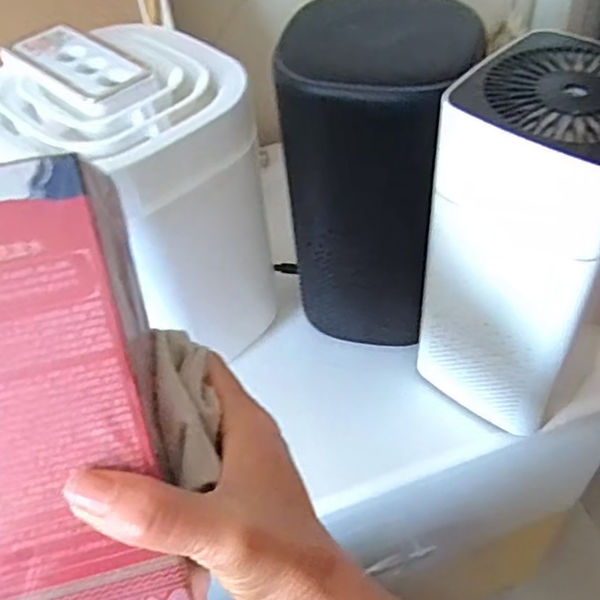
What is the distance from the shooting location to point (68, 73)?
0.369 meters

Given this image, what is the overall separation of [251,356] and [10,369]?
0.909ft

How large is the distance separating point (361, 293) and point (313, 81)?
147mm

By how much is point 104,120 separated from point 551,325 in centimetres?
26.2

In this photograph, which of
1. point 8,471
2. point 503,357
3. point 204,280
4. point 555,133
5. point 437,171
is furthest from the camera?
point 204,280

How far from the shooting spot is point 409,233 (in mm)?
376

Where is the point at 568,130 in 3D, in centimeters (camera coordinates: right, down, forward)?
(11.9, -7.5, 28.1)

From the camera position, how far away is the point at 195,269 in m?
0.434

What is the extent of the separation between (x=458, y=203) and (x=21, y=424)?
0.232 metres

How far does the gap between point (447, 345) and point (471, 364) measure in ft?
0.065

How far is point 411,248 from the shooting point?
15.07 inches

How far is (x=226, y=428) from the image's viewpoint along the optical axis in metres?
0.259

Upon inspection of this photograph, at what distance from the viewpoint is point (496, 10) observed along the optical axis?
67.3 centimetres

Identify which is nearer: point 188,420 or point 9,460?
point 9,460

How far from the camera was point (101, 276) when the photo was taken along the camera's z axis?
22.1 centimetres

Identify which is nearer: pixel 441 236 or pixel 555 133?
pixel 555 133

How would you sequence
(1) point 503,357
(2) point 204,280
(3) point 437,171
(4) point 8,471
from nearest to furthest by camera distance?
1. (4) point 8,471
2. (3) point 437,171
3. (1) point 503,357
4. (2) point 204,280

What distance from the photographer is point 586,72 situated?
31.5 cm

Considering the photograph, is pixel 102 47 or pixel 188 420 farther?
pixel 102 47

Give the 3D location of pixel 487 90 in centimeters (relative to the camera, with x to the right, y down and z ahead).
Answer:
(8.9, -9.9, 30.4)

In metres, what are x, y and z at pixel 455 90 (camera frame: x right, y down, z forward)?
(0.075, -0.099, 0.307)

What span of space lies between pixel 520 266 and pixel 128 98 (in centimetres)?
22.7

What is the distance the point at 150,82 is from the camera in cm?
36.4
